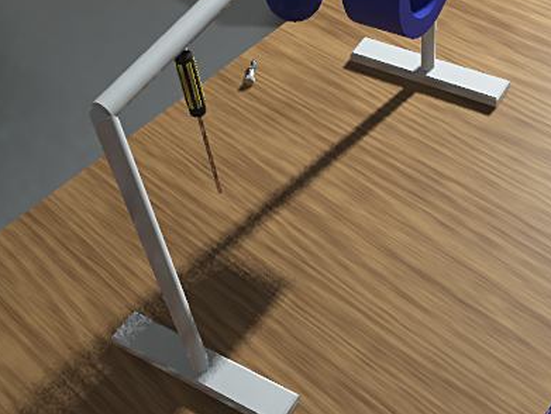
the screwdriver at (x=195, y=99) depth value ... 517 millimeters.
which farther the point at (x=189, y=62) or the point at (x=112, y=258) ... The point at (x=112, y=258).
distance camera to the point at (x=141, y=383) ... 662 millimeters.
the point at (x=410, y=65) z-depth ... 846 millimeters.
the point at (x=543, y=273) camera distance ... 680 millimeters.
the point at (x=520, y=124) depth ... 791 millimeters.
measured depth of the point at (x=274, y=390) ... 629 millimeters.
